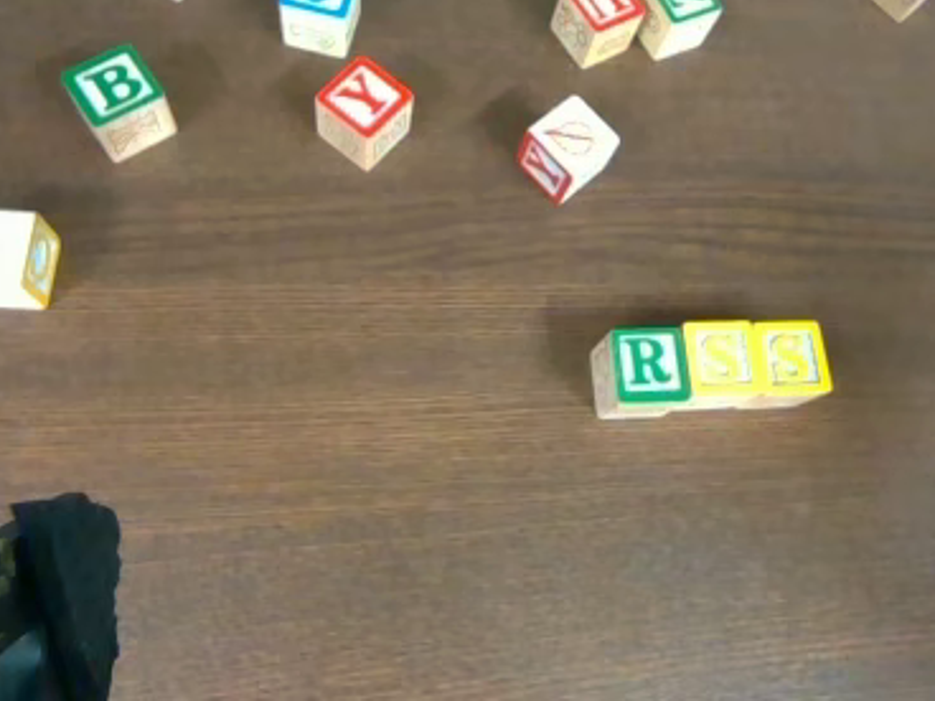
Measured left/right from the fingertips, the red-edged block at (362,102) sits 6.8 cm to the left.
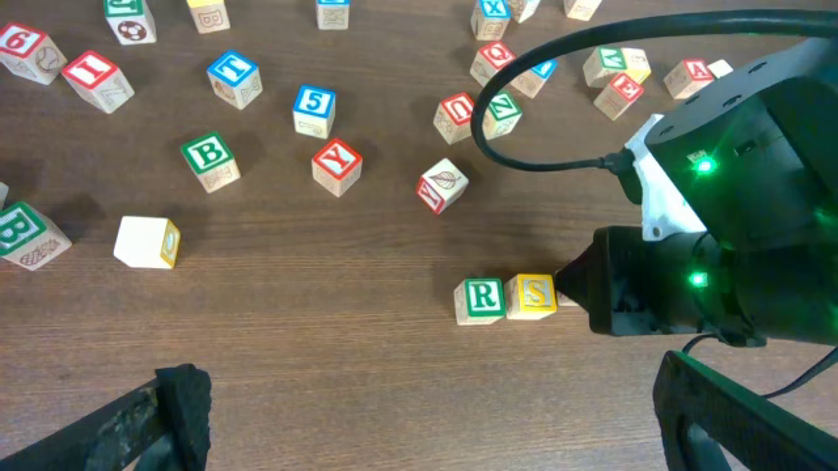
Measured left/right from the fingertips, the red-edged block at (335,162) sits 6.7 cm to the left.
